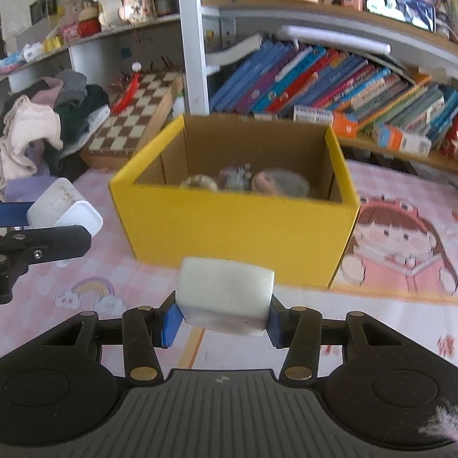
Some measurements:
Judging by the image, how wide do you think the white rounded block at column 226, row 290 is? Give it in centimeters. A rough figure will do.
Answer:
The white rounded block at column 226, row 290: about 5 centimeters.
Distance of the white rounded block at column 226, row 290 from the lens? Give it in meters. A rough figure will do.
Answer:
Somewhere near 0.12 meters.
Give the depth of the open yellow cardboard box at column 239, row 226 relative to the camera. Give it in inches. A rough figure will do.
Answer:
The camera is 9 inches from the open yellow cardboard box at column 239, row 226.
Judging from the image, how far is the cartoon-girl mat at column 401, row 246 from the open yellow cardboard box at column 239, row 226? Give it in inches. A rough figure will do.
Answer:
It comes to 10 inches.
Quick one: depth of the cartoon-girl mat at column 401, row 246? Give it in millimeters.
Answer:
It's 318 millimeters away.
